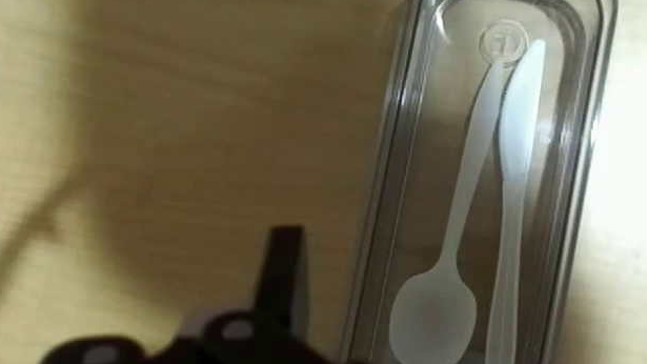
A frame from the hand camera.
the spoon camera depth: 0.33 m
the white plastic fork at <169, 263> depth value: No white plastic fork visible
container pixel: <426, 202>
